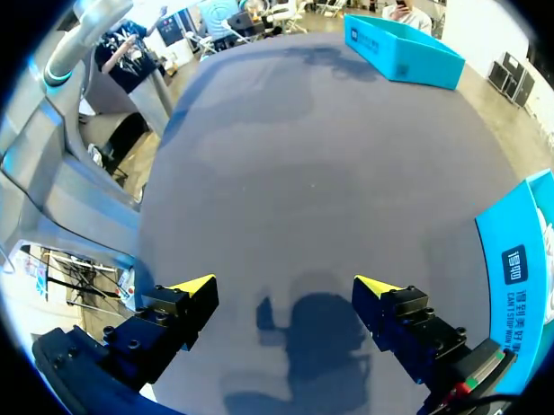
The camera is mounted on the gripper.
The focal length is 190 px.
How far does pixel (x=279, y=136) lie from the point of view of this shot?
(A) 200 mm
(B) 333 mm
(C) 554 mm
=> (B) 333 mm
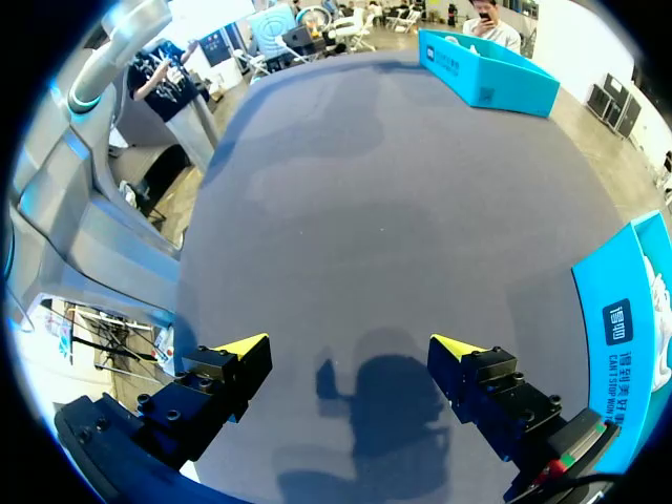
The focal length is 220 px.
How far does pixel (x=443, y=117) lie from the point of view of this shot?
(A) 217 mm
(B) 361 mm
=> (B) 361 mm
